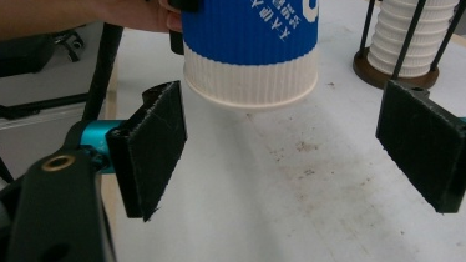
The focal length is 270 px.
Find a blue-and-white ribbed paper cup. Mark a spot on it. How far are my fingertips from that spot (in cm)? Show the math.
Where the fingertips would meet: at (281, 127), depth ~ 11.2 cm
Blue-and-white ribbed paper cup: at (249, 33), depth ~ 11.1 cm
Ahead = object depth - fingertip depth = 11.1 - 11.2 = -0.1 cm
Right of the fingertips ~ -1.3 cm
Down from the fingertips ~ -3.9 cm
Total distance = sqrt(ahead**2 + right**2 + down**2) = sqrt((-0.1)**2 + (-1.3)**2 + (-3.9)**2) = 4.1 cm
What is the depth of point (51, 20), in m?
0.24
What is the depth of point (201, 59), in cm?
12.6
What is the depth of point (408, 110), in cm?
9.2
